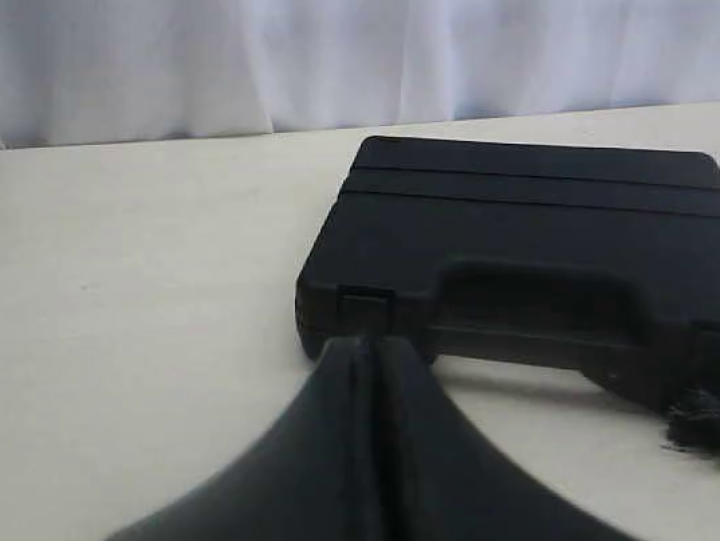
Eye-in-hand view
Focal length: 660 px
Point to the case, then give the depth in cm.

(554,235), 39.9 centimeters

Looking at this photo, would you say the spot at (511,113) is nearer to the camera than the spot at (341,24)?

No

